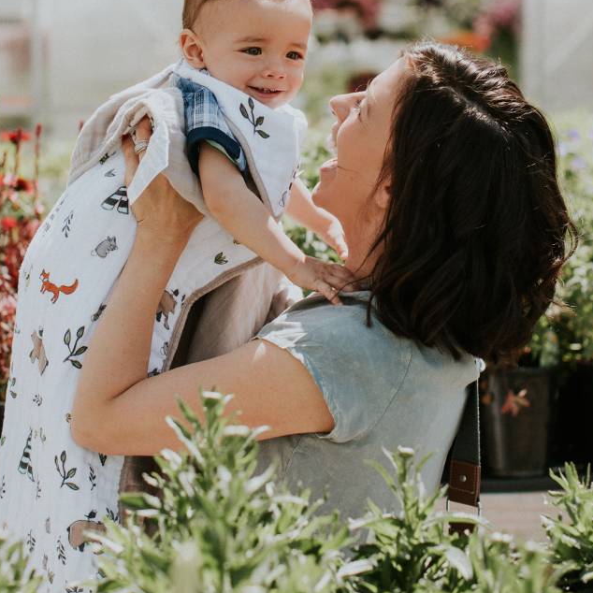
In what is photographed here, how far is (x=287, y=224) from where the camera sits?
3377 mm

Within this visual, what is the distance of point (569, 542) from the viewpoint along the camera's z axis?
3.84 feet

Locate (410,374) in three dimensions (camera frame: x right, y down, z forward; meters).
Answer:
(0.15, 0.11, 1.64)

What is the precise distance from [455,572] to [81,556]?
0.73 meters

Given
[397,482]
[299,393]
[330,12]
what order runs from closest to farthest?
[397,482] < [299,393] < [330,12]

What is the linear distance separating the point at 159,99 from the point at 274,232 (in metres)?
0.28

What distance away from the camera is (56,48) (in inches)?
437

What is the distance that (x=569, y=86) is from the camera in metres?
12.0

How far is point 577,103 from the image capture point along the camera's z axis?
12041 mm

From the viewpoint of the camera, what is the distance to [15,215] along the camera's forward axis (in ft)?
12.1

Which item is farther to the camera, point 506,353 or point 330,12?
point 330,12

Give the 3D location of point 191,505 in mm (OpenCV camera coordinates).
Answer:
(-86, 172, 990)

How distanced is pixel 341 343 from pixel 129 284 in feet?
0.98

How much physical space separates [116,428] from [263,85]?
70 cm

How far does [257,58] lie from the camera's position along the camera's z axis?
2.00m

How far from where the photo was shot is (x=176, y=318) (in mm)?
1740

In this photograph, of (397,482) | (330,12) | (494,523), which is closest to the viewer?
(397,482)

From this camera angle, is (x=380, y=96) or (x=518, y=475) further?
(x=518, y=475)

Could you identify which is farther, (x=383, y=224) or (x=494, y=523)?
(x=494, y=523)

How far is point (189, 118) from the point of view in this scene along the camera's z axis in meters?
1.79

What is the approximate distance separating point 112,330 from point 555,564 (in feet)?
2.28

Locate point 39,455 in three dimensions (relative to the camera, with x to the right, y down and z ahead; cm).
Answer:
(-37, 23, 171)

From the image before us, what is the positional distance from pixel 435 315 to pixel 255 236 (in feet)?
0.91
